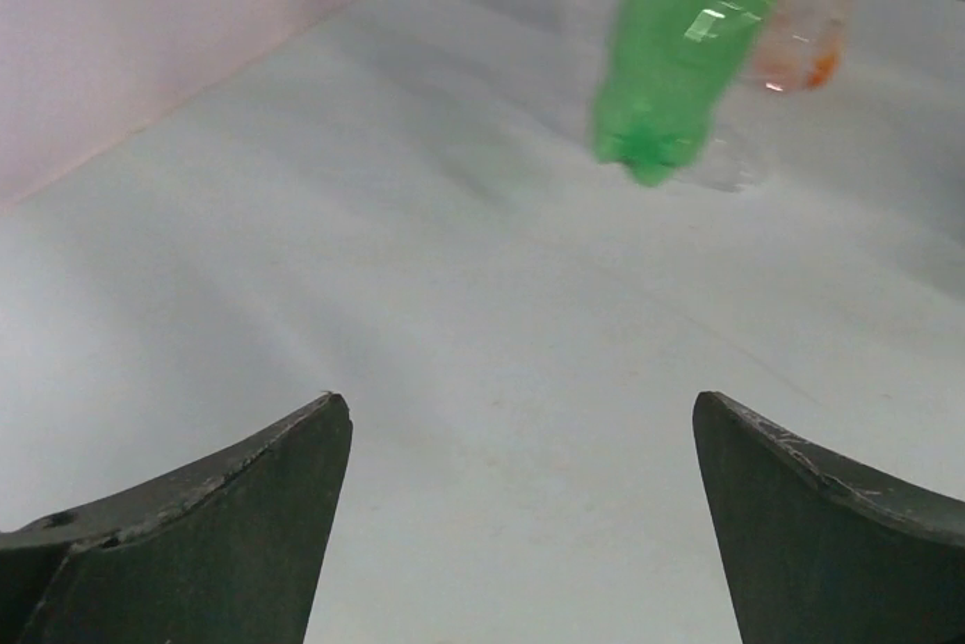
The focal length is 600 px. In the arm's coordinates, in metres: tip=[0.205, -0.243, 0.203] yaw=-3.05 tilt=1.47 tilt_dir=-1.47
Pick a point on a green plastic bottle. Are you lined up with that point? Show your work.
Green plastic bottle: pixel (683, 41)
Spot straight below the gripper: (560, 576)
Error right in the image ≈ 0.065 m
Error up in the image ≈ 0.156 m
Image right, in the arm's axes = (cos(yaw), sin(yaw)) = (cos(-3.05), sin(-3.05)) = (-0.996, -0.091)
Image up, in the arm's axes = (-sin(yaw), cos(yaw)) = (0.091, -0.996)
Move = error right × image right + error up × image up = 0.065 × (-0.996, -0.091) + 0.156 × (0.091, -0.996) = (-0.051, -0.161) m
New position = tip + move = (0.205, -0.243) + (-0.051, -0.161) = (0.154, -0.404) m
Length of the move = √((-0.051)² + (-0.161)²) = 0.169 m
Lined up (within 0.02 m)? 0.169 ≥ 0.02, so no
